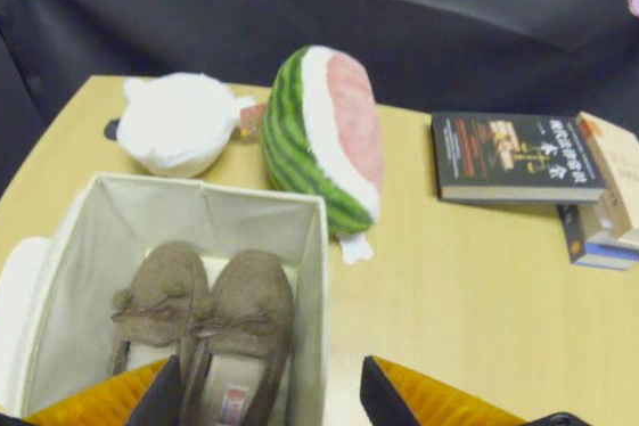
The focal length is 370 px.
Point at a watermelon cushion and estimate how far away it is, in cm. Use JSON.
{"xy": [324, 136], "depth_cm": 38.3}
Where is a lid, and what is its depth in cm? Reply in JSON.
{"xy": [9, 319], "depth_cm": 32.5}
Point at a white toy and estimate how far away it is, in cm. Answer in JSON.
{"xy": [175, 121], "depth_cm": 42.4}
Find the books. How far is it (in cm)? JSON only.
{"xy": [550, 171], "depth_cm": 43.4}
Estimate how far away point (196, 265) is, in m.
0.35
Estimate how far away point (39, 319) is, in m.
0.21
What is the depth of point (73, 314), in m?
0.25
